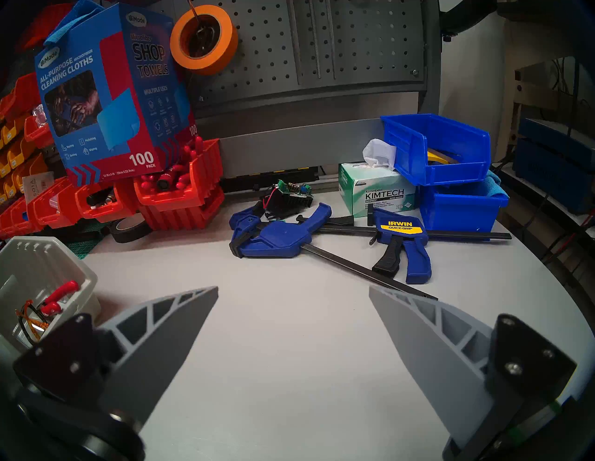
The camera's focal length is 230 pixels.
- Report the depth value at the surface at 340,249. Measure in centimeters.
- approximately 34.8 cm
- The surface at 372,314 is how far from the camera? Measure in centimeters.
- approximately 24.7 cm
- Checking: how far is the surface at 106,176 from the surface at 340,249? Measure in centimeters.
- approximately 38.2 cm
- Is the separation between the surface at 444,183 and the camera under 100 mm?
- no
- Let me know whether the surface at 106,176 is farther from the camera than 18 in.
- no
